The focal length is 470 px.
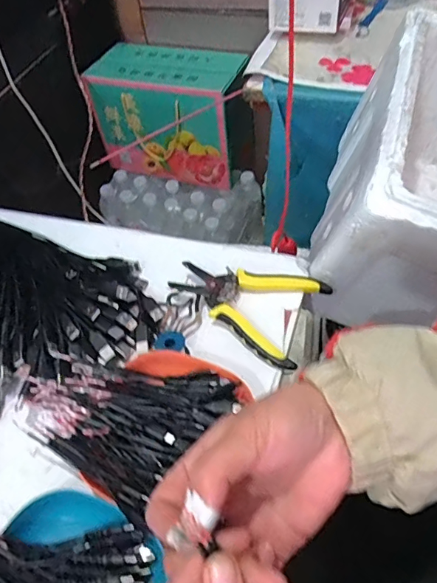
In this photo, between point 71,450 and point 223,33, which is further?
point 223,33

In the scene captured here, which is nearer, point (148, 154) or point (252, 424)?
point (252, 424)

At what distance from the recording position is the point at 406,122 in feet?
1.485

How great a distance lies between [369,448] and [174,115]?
0.849 m

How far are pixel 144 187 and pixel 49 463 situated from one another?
785mm

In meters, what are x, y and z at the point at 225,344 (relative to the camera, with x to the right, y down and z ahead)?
(0.007, 0.054, 0.476)

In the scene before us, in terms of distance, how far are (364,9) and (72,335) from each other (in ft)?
2.587

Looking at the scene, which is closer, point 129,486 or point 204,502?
point 204,502

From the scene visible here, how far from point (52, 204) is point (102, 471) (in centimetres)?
65.7

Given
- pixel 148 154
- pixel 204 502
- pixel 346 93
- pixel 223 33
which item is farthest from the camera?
pixel 148 154

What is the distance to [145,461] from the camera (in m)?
0.367

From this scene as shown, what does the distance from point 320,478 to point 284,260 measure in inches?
12.15

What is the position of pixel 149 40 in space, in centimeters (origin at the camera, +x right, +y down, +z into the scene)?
(-15.2, -55.3, 102.6)

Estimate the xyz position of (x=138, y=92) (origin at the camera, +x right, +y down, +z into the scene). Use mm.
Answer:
(-163, -404, 947)

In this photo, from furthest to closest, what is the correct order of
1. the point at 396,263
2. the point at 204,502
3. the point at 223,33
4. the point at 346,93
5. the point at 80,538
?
the point at 223,33 > the point at 346,93 > the point at 396,263 > the point at 80,538 > the point at 204,502

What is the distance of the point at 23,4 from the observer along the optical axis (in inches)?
32.12

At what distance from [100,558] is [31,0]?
0.888m

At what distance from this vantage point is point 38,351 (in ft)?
1.506

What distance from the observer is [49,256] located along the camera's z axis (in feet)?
1.826

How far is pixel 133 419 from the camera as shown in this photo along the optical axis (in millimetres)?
385

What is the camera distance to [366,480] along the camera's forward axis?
25.6 cm

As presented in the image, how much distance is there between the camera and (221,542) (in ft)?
0.728

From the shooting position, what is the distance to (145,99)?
954 millimetres
